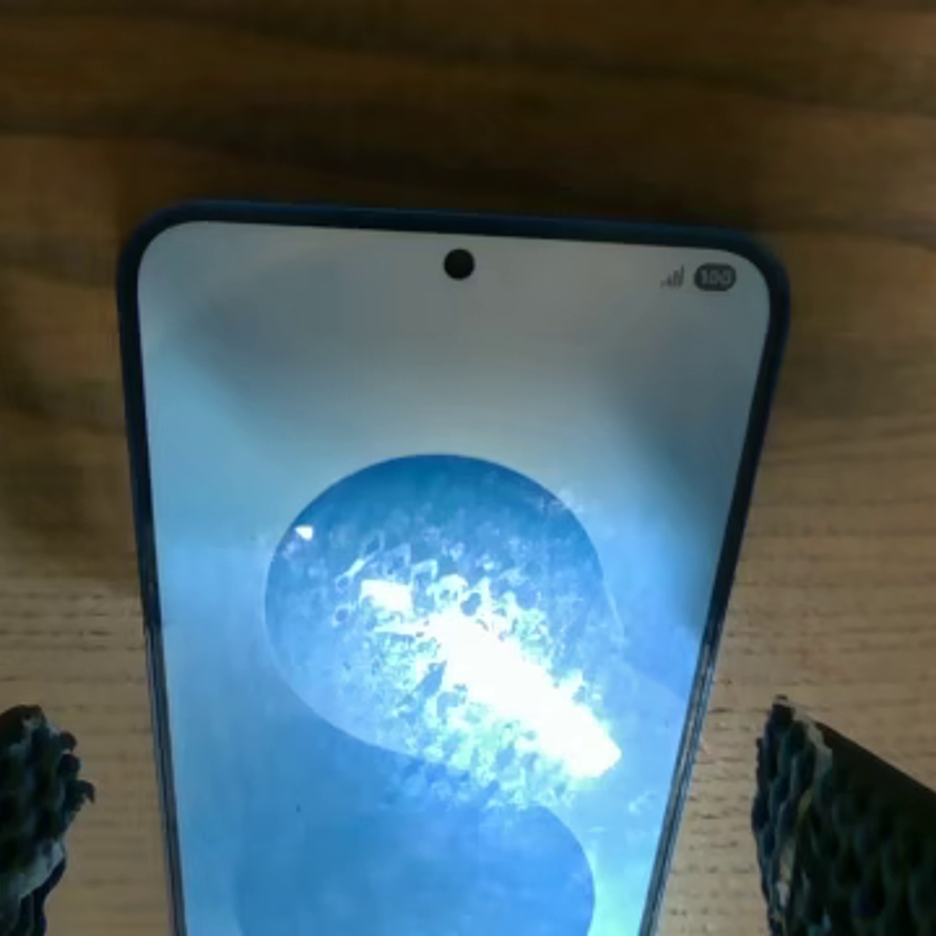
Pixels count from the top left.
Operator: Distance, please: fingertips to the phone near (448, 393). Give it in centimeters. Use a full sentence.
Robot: The distance from the fingertips to the phone near (448, 393) is 4.3 cm.
